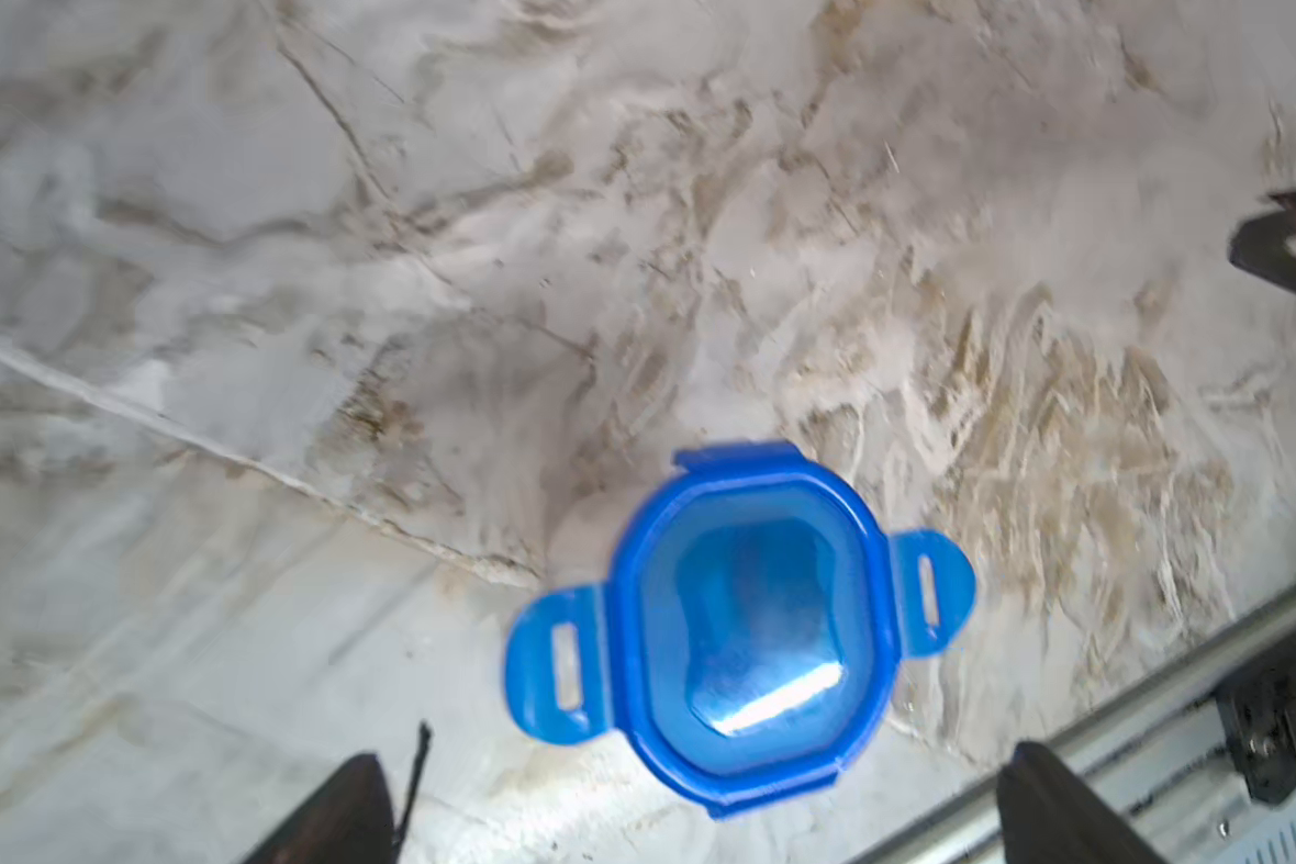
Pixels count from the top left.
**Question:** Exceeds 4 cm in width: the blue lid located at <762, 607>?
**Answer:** Yep

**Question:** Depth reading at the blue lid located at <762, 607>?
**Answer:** 19 cm

